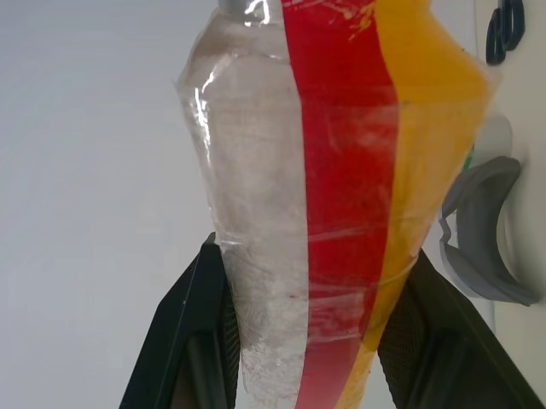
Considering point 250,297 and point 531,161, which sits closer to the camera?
point 250,297

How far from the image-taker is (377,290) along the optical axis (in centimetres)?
6.2

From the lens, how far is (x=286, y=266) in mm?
63

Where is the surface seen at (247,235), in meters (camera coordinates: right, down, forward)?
(-0.005, 0.005, 0.063)

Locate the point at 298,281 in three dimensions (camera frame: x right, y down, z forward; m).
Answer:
(0.005, 0.014, 0.064)

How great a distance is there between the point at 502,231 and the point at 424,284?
0.454 m

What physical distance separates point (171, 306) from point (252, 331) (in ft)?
0.070

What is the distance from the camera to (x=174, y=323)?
6.1 cm

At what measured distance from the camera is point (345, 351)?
71 millimetres

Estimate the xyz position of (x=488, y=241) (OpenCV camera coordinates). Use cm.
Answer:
(26.2, 4.2, 40.6)

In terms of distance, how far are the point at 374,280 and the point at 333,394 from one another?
0.129 feet

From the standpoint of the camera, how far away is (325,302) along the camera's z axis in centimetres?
6.4

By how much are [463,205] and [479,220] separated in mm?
25

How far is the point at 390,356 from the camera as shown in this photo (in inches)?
2.86

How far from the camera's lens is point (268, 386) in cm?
8.7

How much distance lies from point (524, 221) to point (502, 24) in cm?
25.0

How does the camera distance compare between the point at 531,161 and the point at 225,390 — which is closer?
the point at 225,390

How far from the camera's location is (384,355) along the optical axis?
7.6 centimetres

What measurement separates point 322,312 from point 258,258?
16mm

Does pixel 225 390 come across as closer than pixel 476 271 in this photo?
Yes

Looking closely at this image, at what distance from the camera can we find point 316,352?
7.2 centimetres
